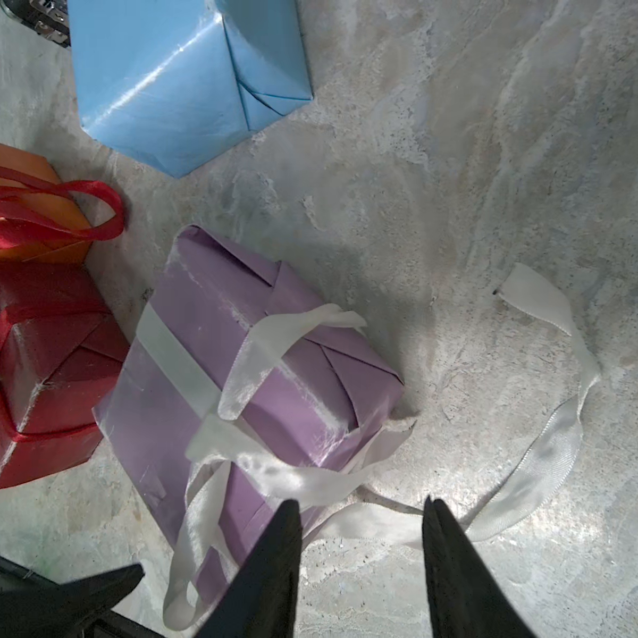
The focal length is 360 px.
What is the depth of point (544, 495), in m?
0.18
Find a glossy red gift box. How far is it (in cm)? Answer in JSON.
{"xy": [66, 349], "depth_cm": 29.3}
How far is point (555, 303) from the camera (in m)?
0.18
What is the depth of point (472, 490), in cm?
19.9
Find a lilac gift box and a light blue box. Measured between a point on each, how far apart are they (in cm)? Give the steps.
Lilac gift box: pixel (321, 404), depth ≈ 15.4 cm
Light blue box: pixel (190, 72), depth ≈ 20.7 cm
Difference in the image plane ≈ 18.5 cm
Depth difference = 20.7 − 15.4 = 5.3 cm
Total distance = √(difference in the image plane² + depth difference²) = √(18.5² + 5.3²) = 19.2 cm
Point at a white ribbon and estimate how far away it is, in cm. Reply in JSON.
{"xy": [225, 442], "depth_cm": 16.3}
